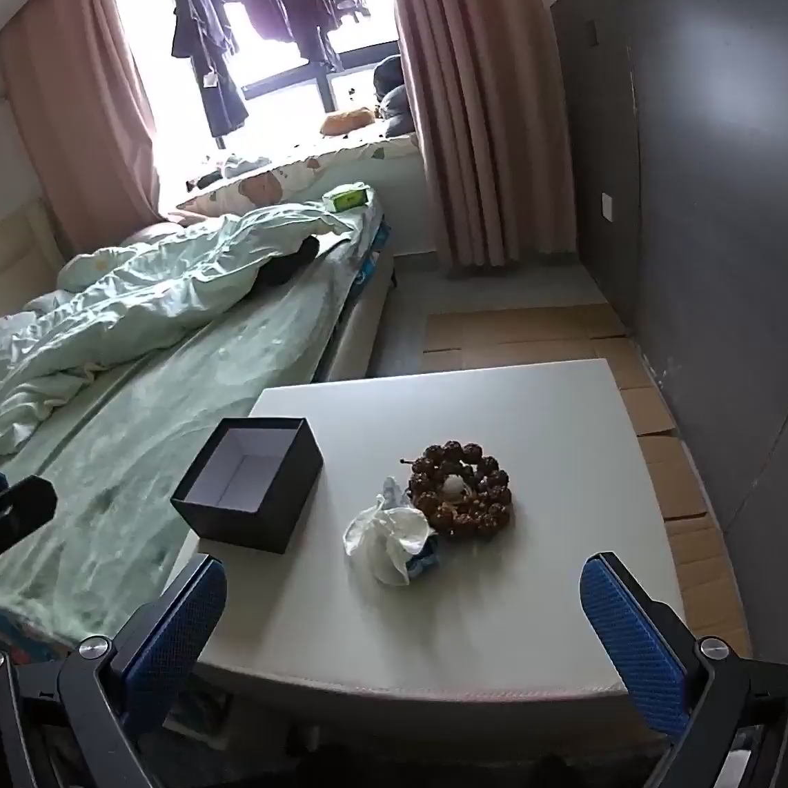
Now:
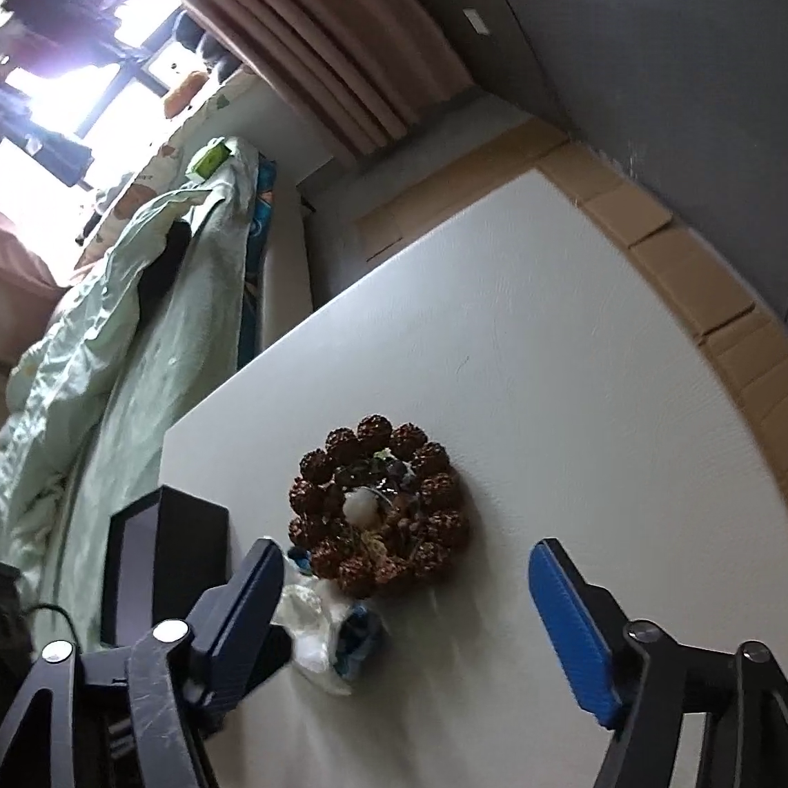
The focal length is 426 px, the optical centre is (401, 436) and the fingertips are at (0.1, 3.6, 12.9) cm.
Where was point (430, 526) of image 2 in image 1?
[491, 508]
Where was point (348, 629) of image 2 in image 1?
[428, 541]
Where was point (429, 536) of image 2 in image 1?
[489, 512]
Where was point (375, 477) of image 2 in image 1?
[465, 474]
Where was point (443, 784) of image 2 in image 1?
[452, 654]
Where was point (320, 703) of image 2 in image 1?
[369, 590]
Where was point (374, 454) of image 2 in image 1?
[467, 463]
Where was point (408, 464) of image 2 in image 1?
[485, 475]
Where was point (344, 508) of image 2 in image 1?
[447, 481]
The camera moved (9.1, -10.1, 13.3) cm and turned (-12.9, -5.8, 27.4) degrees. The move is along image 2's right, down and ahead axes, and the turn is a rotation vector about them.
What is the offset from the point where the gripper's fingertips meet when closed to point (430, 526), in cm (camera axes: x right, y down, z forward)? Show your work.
In image 1: (491, 508)
Lens distortion: small
Without the rotation = (491, 508) rotated by (12.9, 5.8, -27.4) degrees = (537, 354)
Shift in y = 354 - 526 = -172 px
Pixels from centre = 354 - 436 = -82 px
Depth = (focal length * move down - pixels from centre * move ahead) / shift = (426 * (-10.1) - (-82) * 13.3) / (-172) = (-4302.6 - (-1090.6)) / (-172) = -3212 / (-172) = 18.7 cm
Right of the camera = (x - centre x) * depth / focal length = (430 - 401) * 18.7 / 426 = 1.3 cm
Down from the camera = (y - centre y) * depth / focal length = (526 - 436) * 18.7 / 426 = 4.0 cm
Offset = (right, down, depth) - fingertips = (1.3, 4.0, 18.7) - (0.1, 3.6, 12.9) = (1.2, 0.4, 5.8) cm
Between the fingers? no
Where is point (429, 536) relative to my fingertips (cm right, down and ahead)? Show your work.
In image 1: (489, 512)
Lens distortion: small
Without the rotation = (489, 512) rotated by (12.9, 5.8, -27.4) degrees = (536, 359)
Shift in y = 359 - 536 = -177 px
Pixels from centre = 359 - 436 = -77 px
Depth = (focal length * move down - pixels from centre * move ahead) / shift = (426 * (-10.1) - (-77) * 13.3) / (-177) = (-4302.6 - (-1024.1)) / (-177) = -3278.5 / (-177) = 18.5 cm
Right of the camera = (x - centre x) * depth / focal length = (429 - 401) * 18.5 / 426 = 1.2 cm
Down from the camera = (y - centre y) * depth / focal length = (536 - 436) * 18.5 / 426 = 4.3 cm
Offset = (right, down, depth) - fingertips = (1.2, 4.3, 18.5) - (0.1, 3.6, 12.9) = (1.1, 0.7, 5.6) cm
Between the fingers? no
